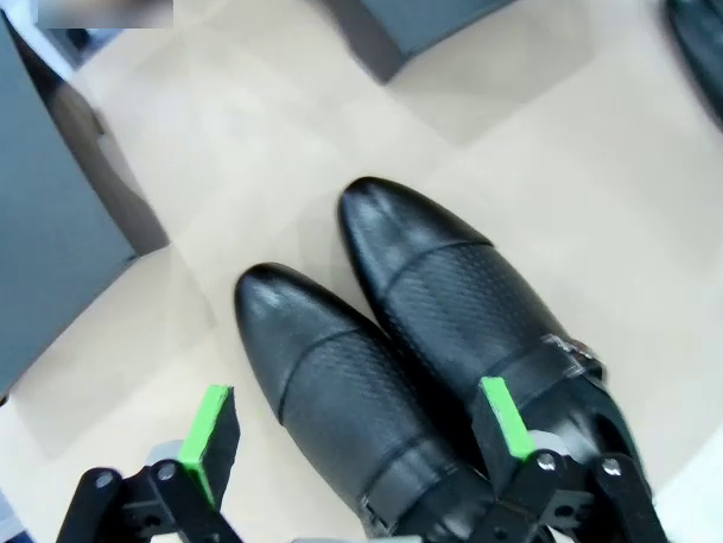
**which is nearer, the spot at pixel x=446, y=324 or the spot at pixel x=704, y=380**
the spot at pixel x=446, y=324

**For this image, is the camera closer to the spot at pixel x=214, y=512 or not, when compared with the spot at pixel x=338, y=233?**
yes

**What depth does the camera see the spot at pixel x=31, y=532 at?**
27.9 cm

**Given the spot at pixel x=445, y=146 and the spot at pixel x=404, y=54, return the one farther from the camera.**
the spot at pixel x=445, y=146

